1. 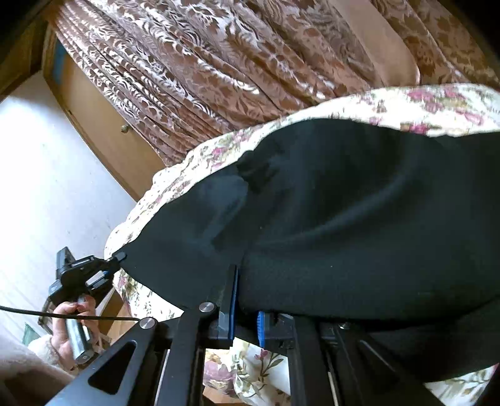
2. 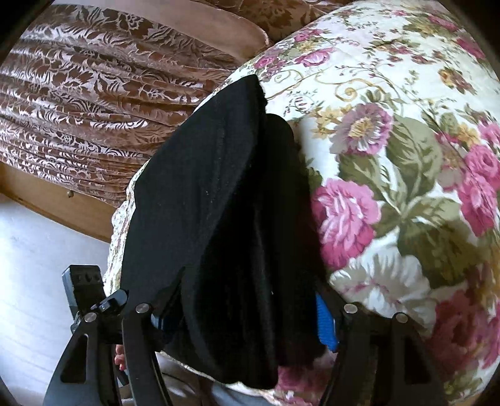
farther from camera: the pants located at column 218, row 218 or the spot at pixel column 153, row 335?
the pants located at column 218, row 218
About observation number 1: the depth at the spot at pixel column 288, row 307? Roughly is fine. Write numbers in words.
eight centimetres
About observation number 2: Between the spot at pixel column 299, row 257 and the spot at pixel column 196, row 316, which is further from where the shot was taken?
the spot at pixel column 299, row 257
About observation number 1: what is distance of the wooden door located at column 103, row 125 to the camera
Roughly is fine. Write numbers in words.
ninety-eight centimetres
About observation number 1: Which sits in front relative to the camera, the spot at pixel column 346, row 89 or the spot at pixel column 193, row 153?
the spot at pixel column 346, row 89
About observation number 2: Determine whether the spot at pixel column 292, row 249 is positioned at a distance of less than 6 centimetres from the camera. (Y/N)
N
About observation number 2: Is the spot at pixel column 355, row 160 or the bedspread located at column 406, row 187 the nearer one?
the bedspread located at column 406, row 187
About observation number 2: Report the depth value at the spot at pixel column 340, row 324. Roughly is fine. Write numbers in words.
six centimetres
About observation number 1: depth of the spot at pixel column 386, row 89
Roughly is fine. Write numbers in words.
twenty-nine centimetres
